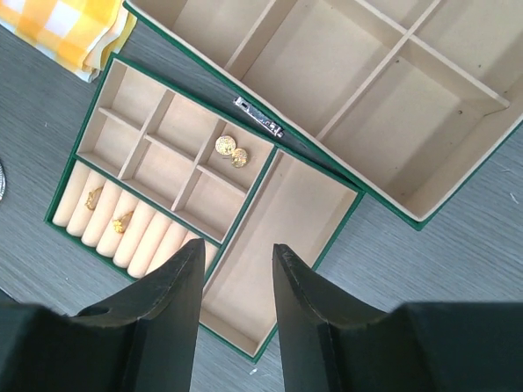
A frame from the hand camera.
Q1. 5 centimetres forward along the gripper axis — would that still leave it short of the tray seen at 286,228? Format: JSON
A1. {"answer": true}

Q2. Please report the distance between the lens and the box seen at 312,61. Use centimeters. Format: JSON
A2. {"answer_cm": 24.3}

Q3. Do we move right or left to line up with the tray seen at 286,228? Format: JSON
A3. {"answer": "right"}

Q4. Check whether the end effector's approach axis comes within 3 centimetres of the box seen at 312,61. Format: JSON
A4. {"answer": false}

